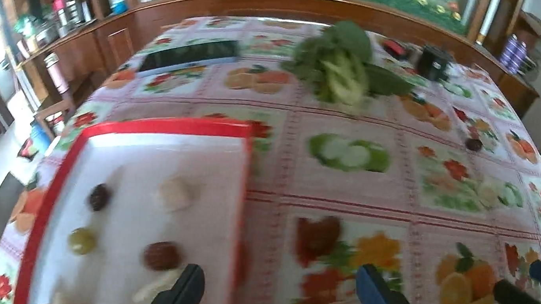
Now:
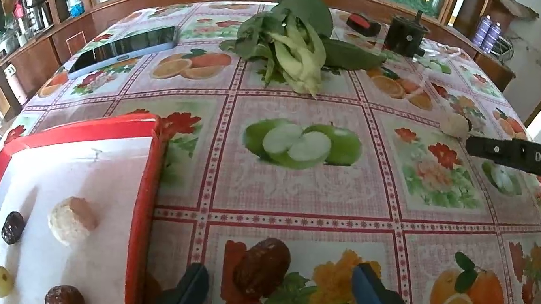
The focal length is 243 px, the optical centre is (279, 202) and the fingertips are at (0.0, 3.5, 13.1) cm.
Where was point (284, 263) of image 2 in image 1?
[335, 235]
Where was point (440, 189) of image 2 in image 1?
[449, 195]
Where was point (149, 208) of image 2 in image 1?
[243, 191]
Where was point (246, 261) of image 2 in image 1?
[309, 231]
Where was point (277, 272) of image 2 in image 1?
[330, 241]
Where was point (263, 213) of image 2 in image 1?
[321, 199]
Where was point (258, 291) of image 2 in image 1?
[316, 252]
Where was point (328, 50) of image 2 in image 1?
[370, 79]
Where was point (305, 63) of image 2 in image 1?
[352, 91]
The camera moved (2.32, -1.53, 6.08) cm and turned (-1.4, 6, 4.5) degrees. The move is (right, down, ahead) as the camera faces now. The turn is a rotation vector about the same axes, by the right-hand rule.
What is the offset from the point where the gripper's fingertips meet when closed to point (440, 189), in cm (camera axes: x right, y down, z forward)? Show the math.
Same point in image 1: (449, 195)
Lens distortion: too large to triangulate
Depth ≈ 16.6 cm
Right of the camera ≈ 13.1 cm
Down from the camera ≈ -1.0 cm
From the fingertips = (right, down, depth) - fingertips = (13.1, -1.0, 16.6) - (0.0, 3.5, 13.1) = (13.1, -4.5, 3.5) cm
If I closed now, would that point be between the fingertips? no
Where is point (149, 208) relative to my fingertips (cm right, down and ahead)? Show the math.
Same point in image 1: (243, 191)
Lens distortion: too large to triangulate
Depth ≈ 11.6 cm
Right of the camera ≈ -6.9 cm
Down from the camera ≈ 0.3 cm
From the fingertips = (right, down, depth) - fingertips = (-6.9, 0.3, 11.6) - (0.0, 3.5, 13.1) = (-6.9, -3.2, -1.5) cm
If I closed now, would that point be between the fingertips? no
